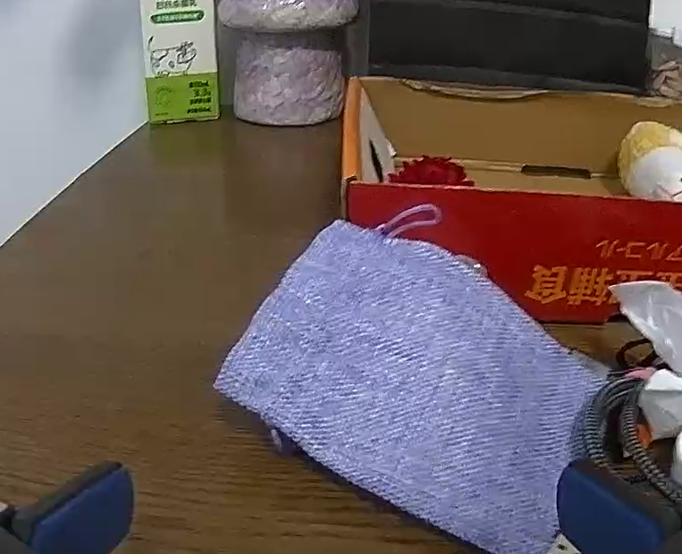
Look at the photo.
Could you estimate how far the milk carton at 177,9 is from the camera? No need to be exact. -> 597 mm
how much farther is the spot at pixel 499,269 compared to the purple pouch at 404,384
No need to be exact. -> 73 mm
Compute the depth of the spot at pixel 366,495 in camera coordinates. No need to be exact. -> 229 mm
